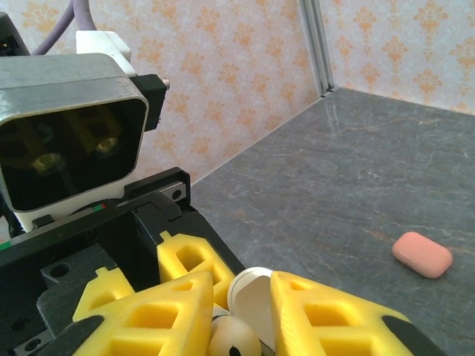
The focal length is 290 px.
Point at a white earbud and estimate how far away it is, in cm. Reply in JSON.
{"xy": [234, 342], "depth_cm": 7.8}
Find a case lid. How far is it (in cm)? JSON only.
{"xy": [256, 297], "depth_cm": 9.5}
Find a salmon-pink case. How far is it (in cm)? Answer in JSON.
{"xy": [421, 255], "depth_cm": 34.6}
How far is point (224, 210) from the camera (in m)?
0.573
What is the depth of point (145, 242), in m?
0.124
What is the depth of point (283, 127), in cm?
72.7
